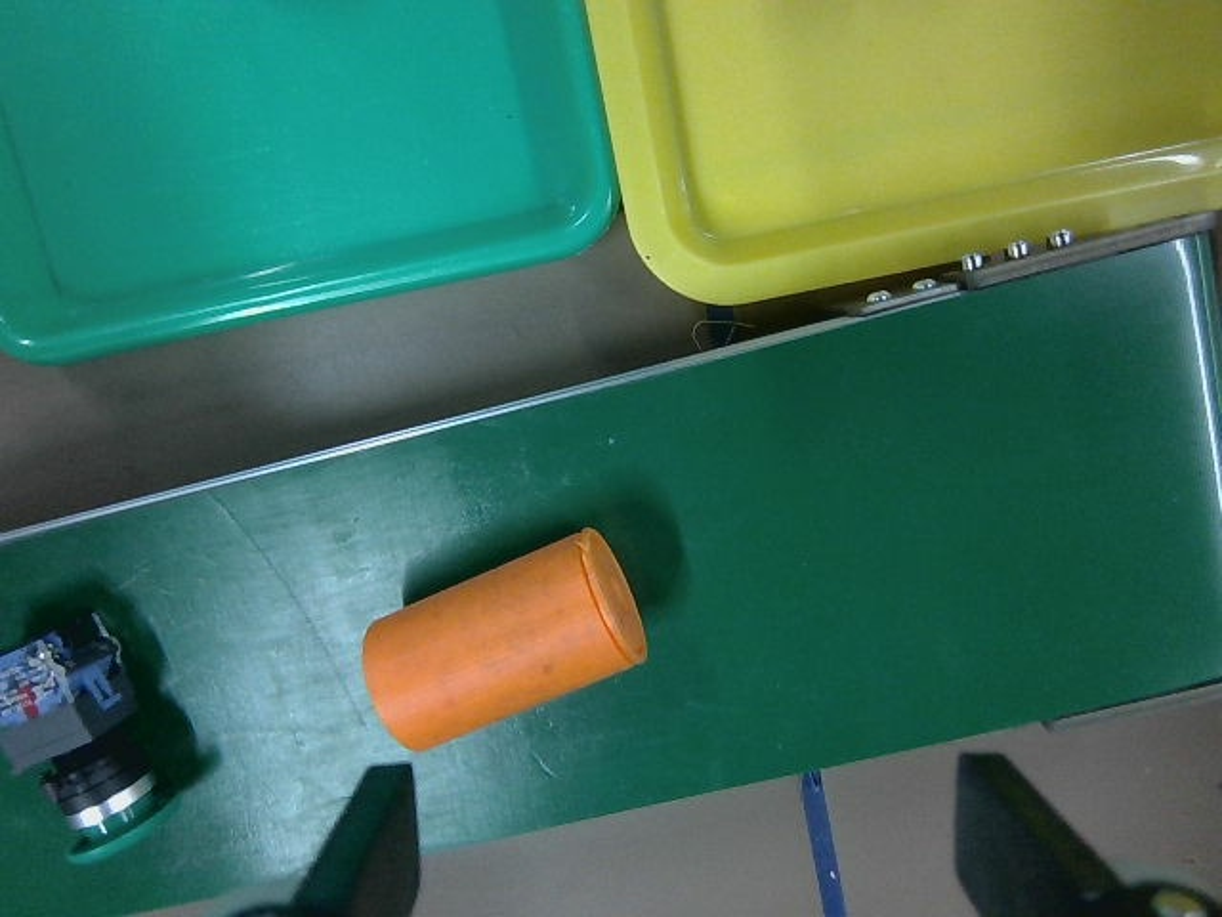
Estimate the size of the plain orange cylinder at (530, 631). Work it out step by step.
True size ≈ 8.6 cm
Edge pixels: (373, 699), (629, 589)
Size in the image = √((629 − 373)² + (699 − 589)²) = 279 px
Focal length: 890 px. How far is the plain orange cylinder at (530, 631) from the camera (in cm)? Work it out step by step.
Distance = focal length × true size / size in the image = 890 × 8.6 / 279 = 27.4 cm
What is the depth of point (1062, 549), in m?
0.29
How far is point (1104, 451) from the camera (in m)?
0.29
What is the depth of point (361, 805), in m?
0.13
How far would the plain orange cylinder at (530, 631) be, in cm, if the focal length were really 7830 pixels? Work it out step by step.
Distance = focal length × true size / size in the image = 7830 × 8.6 / 279 = 241.4 cm
